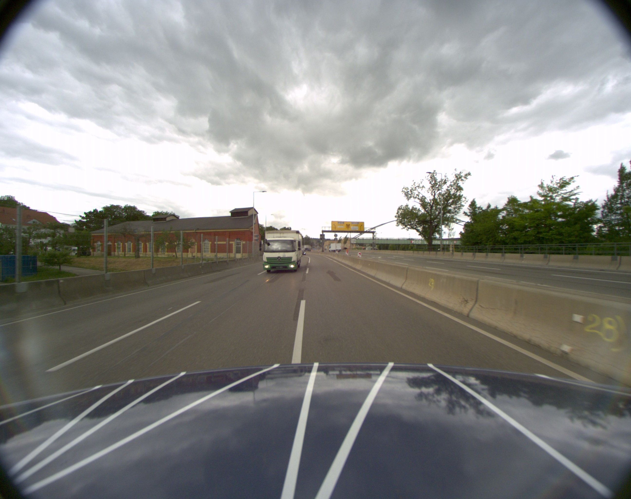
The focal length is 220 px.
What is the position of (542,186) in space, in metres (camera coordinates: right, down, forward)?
(20.56, -6.00, 20.17)

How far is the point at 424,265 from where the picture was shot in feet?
63.4

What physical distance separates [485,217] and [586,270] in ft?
47.2

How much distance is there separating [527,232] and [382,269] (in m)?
22.5

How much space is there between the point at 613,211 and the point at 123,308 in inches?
1182

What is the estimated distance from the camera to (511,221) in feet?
69.7

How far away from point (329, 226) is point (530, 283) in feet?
162

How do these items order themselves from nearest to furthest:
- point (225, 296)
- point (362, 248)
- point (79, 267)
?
point (225, 296)
point (79, 267)
point (362, 248)

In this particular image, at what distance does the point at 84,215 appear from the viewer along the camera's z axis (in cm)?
6068

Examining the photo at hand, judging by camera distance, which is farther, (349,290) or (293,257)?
(293,257)

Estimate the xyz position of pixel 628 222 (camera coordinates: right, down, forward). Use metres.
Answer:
(22.42, -2.15, 15.95)

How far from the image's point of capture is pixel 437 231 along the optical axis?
44.0 meters

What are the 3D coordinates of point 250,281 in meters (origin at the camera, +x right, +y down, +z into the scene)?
(-3.68, 1.65, 12.26)

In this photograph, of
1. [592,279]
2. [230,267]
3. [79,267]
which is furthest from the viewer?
[79,267]

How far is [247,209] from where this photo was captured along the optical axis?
142 feet

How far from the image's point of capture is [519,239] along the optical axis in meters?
22.3

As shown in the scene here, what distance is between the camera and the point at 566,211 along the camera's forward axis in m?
18.3

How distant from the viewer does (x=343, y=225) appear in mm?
58024

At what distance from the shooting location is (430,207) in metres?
43.2

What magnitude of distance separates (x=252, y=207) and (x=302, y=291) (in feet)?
128

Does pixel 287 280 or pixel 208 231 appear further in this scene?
pixel 208 231

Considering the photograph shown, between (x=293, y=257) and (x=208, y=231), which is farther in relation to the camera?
(x=208, y=231)

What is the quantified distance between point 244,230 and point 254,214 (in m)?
8.78
